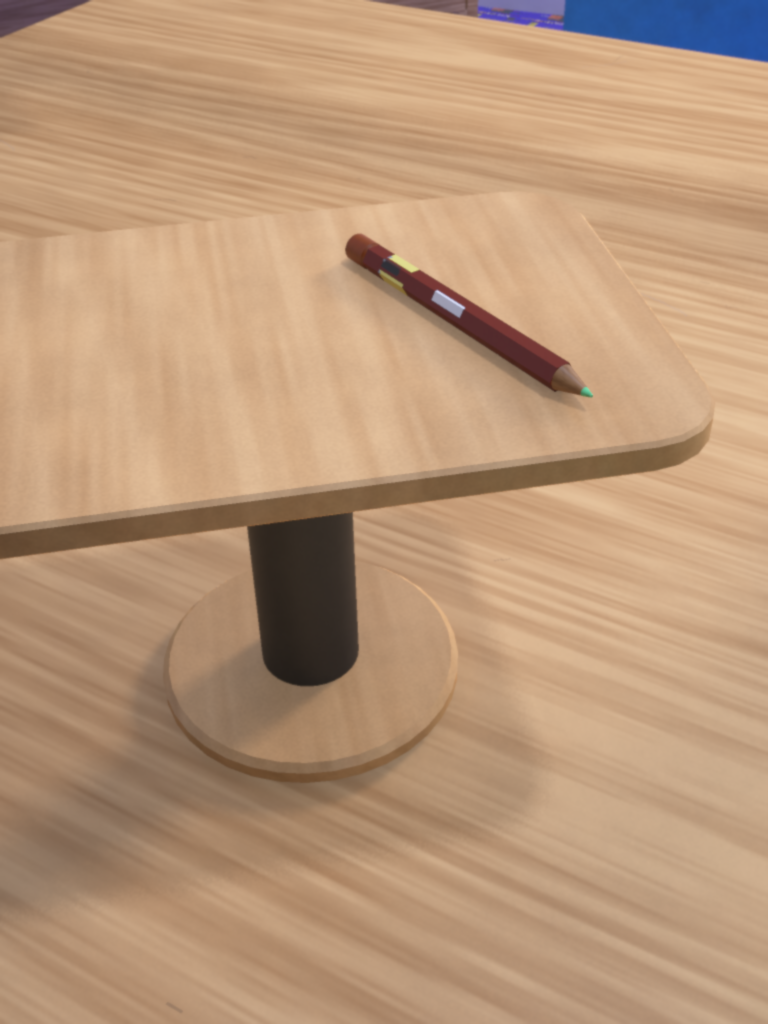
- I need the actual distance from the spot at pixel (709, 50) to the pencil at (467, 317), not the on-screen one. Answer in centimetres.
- 172.6 cm
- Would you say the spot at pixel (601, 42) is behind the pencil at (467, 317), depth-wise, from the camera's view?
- Yes
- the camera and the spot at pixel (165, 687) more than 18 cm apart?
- Yes
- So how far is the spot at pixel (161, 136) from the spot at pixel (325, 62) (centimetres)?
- 14.9 cm
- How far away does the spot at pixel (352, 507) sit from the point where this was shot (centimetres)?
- 23.6 cm
